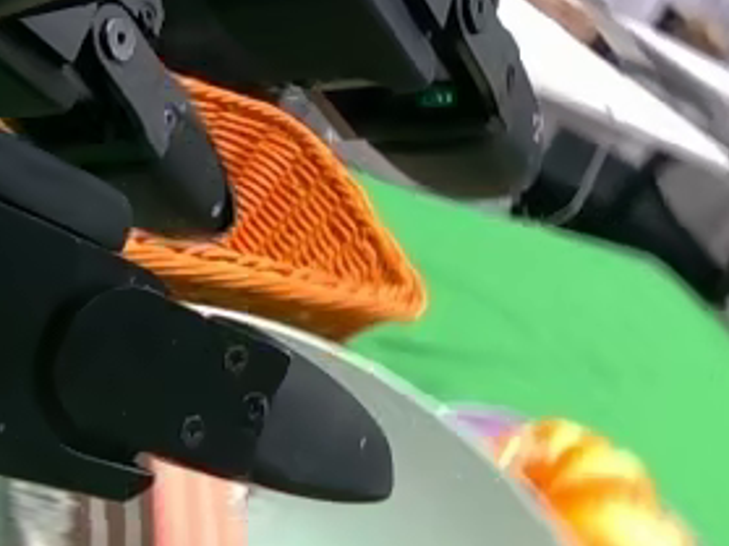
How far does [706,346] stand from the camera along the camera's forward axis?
0.823 metres

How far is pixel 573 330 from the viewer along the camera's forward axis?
711mm

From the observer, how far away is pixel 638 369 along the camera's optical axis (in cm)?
71.0

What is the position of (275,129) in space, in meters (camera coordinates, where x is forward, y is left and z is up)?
(0.554, 0.049, 0.079)

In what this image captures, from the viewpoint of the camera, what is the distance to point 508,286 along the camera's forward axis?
0.722 metres

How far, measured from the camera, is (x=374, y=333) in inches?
22.33

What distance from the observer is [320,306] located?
1.315 feet

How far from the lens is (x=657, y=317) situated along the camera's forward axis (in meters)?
0.815

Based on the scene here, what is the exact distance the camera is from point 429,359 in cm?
57.6

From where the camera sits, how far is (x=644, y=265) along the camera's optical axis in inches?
35.94

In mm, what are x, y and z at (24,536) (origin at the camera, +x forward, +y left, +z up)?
(278, 91, -70)

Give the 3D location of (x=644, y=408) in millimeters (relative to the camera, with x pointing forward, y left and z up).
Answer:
(662, -178, -85)
